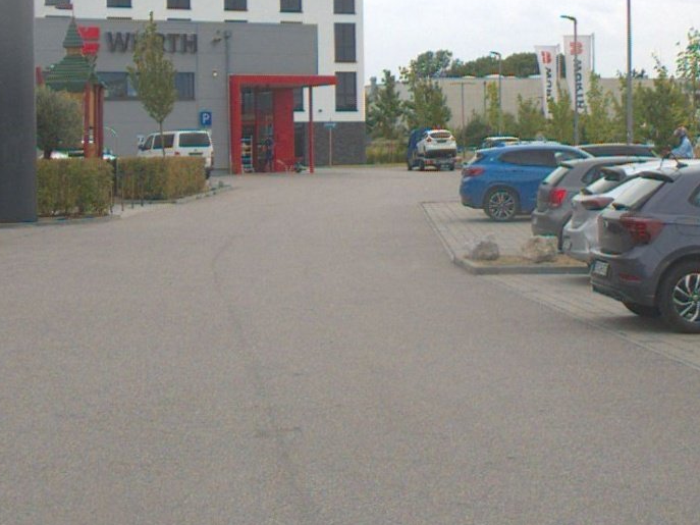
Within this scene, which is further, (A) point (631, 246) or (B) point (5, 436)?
(A) point (631, 246)

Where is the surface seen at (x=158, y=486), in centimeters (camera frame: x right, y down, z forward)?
(-90, 100, 777)

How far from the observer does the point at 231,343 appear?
14.1 m

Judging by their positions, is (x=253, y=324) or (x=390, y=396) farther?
(x=253, y=324)

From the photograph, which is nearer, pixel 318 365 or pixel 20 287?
pixel 318 365

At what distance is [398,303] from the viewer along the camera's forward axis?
57.2ft

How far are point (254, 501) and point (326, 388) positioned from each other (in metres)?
3.65

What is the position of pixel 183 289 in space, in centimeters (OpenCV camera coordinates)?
(-196, 30, 1944)

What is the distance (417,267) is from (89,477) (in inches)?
584

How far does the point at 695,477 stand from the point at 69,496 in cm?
299

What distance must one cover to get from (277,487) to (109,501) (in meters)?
0.85

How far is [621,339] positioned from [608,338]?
95 millimetres

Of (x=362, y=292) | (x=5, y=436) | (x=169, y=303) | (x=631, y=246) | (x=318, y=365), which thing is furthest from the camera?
(x=362, y=292)

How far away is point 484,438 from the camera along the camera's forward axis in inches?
359

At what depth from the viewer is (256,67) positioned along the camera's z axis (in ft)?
250

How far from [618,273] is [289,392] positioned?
4.85 m

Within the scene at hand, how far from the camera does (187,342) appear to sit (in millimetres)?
14102

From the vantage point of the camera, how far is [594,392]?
35.8 ft

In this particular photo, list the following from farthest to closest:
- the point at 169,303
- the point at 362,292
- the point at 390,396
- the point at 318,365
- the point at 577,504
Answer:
the point at 362,292
the point at 169,303
the point at 318,365
the point at 390,396
the point at 577,504

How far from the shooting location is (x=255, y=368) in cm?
1234

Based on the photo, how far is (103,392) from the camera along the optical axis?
1096 cm

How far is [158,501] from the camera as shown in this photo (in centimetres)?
750

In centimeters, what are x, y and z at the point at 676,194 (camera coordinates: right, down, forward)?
(292, -58, 1482)
